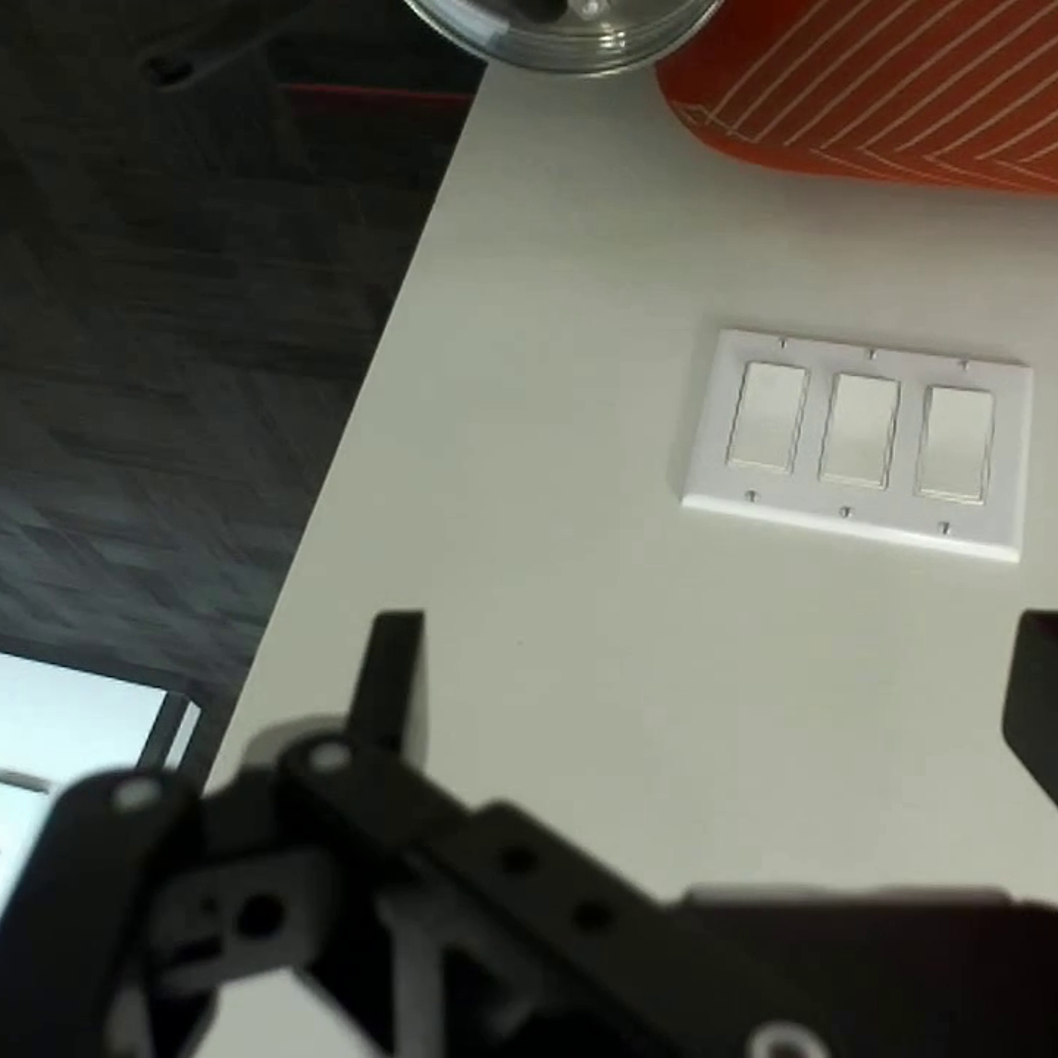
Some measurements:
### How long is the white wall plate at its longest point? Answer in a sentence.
I make the white wall plate about 0.163 m.

